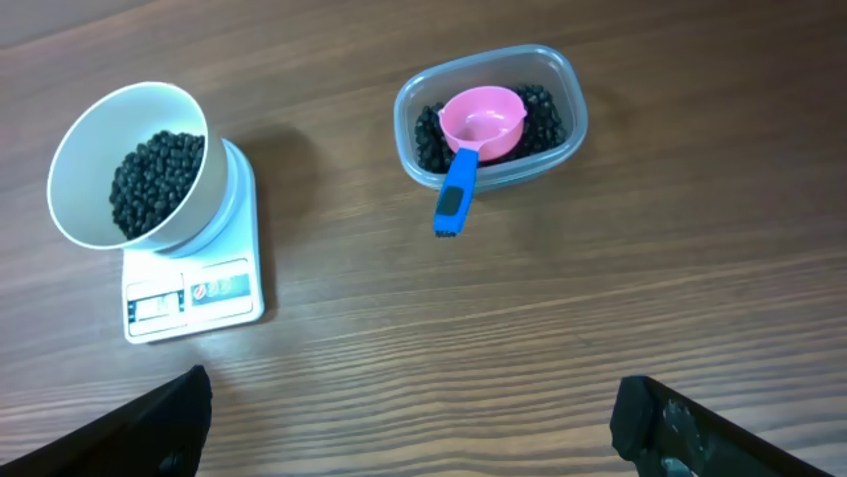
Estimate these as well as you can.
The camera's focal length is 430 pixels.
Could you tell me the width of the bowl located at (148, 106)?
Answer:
6.6 in
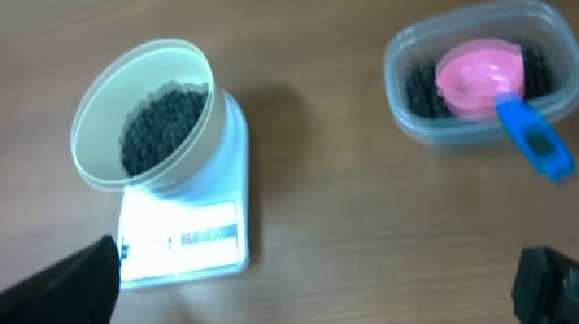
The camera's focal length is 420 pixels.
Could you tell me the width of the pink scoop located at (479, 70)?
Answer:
2.9 in
